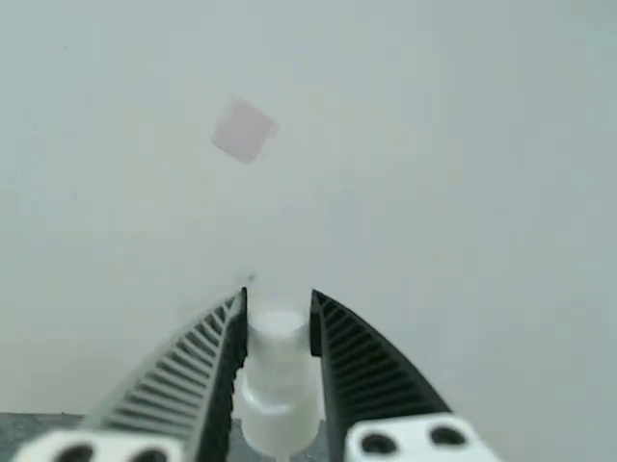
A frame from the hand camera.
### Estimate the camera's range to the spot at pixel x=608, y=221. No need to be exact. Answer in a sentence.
Along the camera's viewing axis, the spot at pixel x=608, y=221 is 0.61 m out.

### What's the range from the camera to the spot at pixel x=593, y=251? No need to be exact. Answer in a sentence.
From the viewpoint of this photo, the spot at pixel x=593, y=251 is 0.61 m away.

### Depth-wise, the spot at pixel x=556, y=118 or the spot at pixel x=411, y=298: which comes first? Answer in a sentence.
In this photo, of the spot at pixel x=556, y=118 and the spot at pixel x=411, y=298, the one closer to the camera is the spot at pixel x=556, y=118.

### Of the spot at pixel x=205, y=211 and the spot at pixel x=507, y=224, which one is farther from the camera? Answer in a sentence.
Of the pair the spot at pixel x=507, y=224 and the spot at pixel x=205, y=211, the one farther out is the spot at pixel x=507, y=224.

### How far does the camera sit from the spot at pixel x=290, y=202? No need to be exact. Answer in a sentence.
The distance between the lens and the spot at pixel x=290, y=202 is 0.53 m.

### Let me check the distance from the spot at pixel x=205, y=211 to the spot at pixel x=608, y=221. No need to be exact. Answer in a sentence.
In the real scene, the spot at pixel x=205, y=211 and the spot at pixel x=608, y=221 are separated by 0.55 m, point to point.

